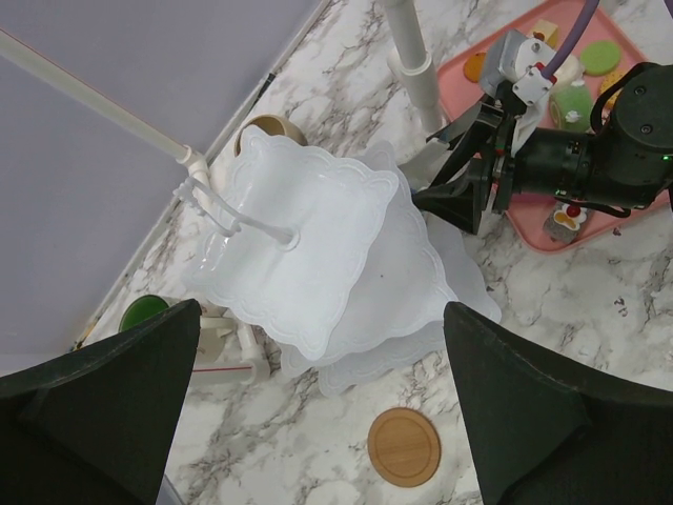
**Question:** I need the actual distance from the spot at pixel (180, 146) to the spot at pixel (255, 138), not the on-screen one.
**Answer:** about 15.1 inches

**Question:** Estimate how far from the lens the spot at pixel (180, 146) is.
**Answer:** about 26.3 inches

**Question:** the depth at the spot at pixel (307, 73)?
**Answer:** about 26.9 inches

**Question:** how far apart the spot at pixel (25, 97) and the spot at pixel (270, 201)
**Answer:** about 15.4 inches

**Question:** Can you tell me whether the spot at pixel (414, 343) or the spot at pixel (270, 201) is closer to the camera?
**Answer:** the spot at pixel (270, 201)

